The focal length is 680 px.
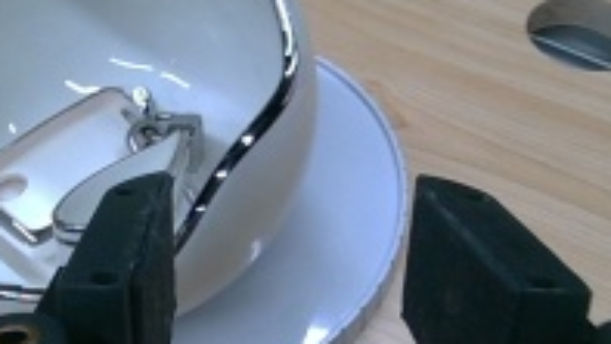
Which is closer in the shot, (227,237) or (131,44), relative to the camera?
(227,237)

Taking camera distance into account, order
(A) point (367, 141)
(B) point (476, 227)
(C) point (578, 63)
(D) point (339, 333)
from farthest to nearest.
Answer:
(C) point (578, 63) → (A) point (367, 141) → (D) point (339, 333) → (B) point (476, 227)

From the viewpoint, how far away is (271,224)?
0.18 metres

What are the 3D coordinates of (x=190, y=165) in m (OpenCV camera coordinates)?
(-0.036, -0.002, 0.208)

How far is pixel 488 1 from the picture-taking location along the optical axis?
32.7 centimetres

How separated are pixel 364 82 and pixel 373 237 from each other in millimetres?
89

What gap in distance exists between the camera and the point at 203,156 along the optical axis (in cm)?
21.4

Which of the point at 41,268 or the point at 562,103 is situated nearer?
the point at 41,268

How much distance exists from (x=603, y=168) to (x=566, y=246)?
0.133ft

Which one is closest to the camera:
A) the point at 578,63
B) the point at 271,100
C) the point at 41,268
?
the point at 271,100

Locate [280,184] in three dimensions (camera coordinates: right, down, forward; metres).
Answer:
(-0.007, 0.003, 0.174)

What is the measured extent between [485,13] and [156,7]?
0.17m

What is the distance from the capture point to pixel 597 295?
0.23m

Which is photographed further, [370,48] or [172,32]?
[370,48]

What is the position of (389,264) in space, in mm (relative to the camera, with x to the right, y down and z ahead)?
(27, 30, 222)

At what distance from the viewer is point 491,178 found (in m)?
0.26

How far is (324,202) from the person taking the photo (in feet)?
0.78

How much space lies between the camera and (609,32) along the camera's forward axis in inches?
13.04

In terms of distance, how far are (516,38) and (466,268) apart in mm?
246

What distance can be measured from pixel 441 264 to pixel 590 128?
20.8 centimetres

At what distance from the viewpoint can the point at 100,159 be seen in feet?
0.72

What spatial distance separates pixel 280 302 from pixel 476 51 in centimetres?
15.5

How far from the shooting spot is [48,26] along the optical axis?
23.1cm
